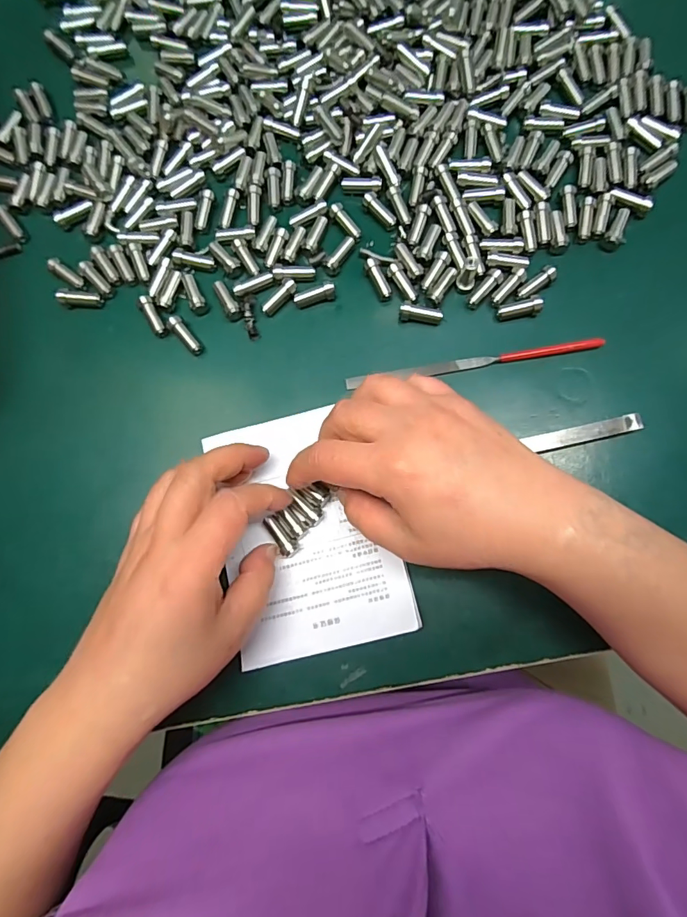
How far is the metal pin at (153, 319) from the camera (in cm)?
29.5
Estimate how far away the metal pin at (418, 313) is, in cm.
28.7
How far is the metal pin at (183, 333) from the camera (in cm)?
29.2
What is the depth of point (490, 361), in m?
0.282
